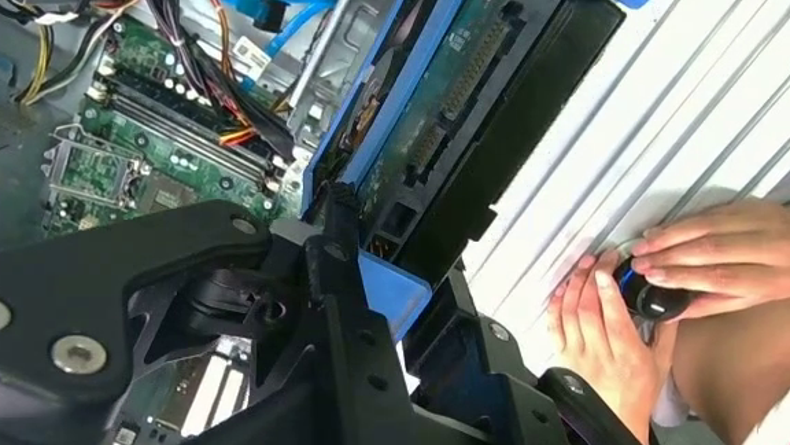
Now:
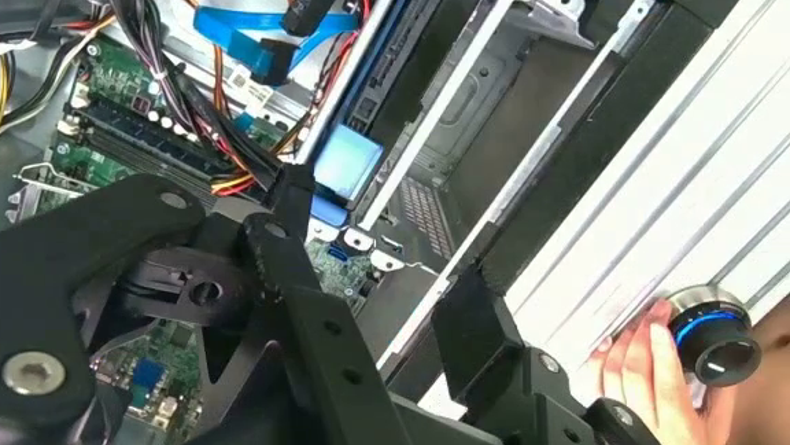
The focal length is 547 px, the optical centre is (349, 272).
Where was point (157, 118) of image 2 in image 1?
[172, 86]
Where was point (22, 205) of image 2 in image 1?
[55, 160]
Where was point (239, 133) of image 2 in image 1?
[243, 94]
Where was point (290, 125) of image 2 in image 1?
[284, 89]
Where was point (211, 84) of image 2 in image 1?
[218, 57]
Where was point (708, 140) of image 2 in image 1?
[644, 106]
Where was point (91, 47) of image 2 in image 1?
[117, 24]
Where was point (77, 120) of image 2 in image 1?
[104, 87]
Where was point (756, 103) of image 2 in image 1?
[682, 74]
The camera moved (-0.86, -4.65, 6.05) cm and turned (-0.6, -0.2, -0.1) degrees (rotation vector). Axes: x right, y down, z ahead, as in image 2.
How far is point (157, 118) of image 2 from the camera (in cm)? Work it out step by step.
In image 1: (172, 86)
Lens distortion: small
With the camera's turn undone = (172, 86) rotated by (0.6, 0.2, 0.1) degrees = (174, 79)
Parallax in y = 79 - 118 = -39 px
Pixels from centre = 79 - 272 = -193 px
Depth = (focal length · move down - pixels from centre · move ahead) / parallax = (547 · (-4.65) - (-193) · 6.05) / (-39) = (-2543.55 - (-1167.65)) / (-39) = -1375.9 / (-39) = 35.3 cm
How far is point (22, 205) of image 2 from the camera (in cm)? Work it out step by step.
In image 1: (55, 160)
Lens distortion: small
With the camera's turn undone = (55, 160) rotated by (0.6, 0.2, 0.1) degrees = (57, 154)
Parallax in y = 154 - 205 = -51 px
Pixels from centre = 154 - 272 = -118 px
Depth = (focal length · move down - pixels from centre · move ahead) / parallax = (547 · (-4.65) - (-118) · 6.05) / (-51) = (-2543.55 - (-713.9)) / (-51) = -1829.65 / (-51) = 35.9 cm
